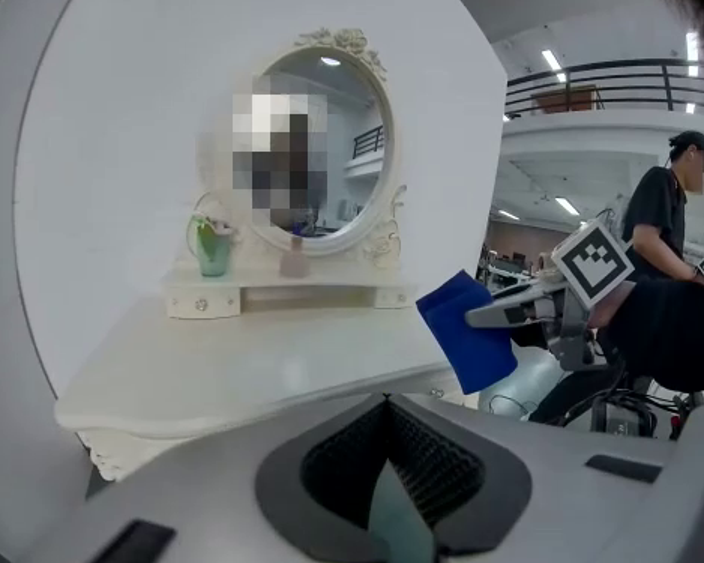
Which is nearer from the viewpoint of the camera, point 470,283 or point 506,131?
point 470,283

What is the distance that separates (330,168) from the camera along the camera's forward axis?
664mm

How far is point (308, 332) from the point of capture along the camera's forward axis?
0.518 meters

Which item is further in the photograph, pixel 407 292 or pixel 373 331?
pixel 407 292

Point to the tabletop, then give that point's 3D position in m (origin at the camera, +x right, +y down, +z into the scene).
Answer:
(261, 364), at (-0.162, 0.145, 0.386)

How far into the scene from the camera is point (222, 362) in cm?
37.1

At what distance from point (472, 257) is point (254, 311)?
0.977 m

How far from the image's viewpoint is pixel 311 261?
27.38 inches

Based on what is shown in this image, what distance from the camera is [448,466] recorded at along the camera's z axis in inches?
2.37

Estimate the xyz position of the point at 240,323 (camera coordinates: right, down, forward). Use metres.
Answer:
(-0.258, 0.096, 0.508)

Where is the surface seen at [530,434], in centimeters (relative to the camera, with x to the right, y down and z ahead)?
(5.9, 5.4, 5.4)

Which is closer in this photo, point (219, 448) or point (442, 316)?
point (219, 448)

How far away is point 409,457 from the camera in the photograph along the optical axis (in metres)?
0.081

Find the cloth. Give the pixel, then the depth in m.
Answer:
[466, 335], 0.257 m

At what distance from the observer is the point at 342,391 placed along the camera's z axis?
1.165 feet

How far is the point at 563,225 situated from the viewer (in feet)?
12.807

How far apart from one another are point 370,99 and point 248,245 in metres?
0.597

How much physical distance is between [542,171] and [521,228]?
2521 millimetres

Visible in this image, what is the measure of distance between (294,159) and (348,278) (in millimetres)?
380
